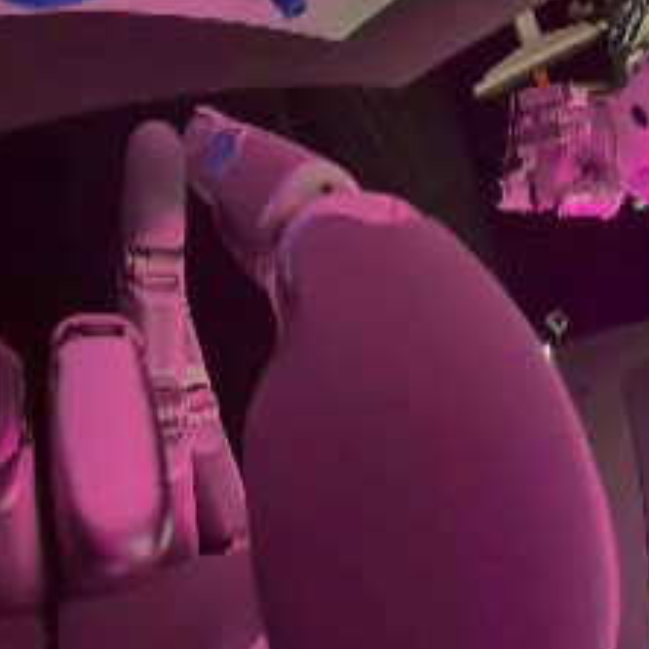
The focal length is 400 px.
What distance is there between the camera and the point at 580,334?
214.9 centimetres

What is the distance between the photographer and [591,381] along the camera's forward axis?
1.83 metres

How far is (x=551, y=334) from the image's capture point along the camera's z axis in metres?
2.26

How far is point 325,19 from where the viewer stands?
28.9cm

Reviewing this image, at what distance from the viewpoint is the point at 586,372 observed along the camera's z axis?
1.91m

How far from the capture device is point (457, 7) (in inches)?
16.33

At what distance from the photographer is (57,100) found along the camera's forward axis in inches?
7.48

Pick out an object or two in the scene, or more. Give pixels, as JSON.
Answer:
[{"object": "bare palm", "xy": [211, 439]}]
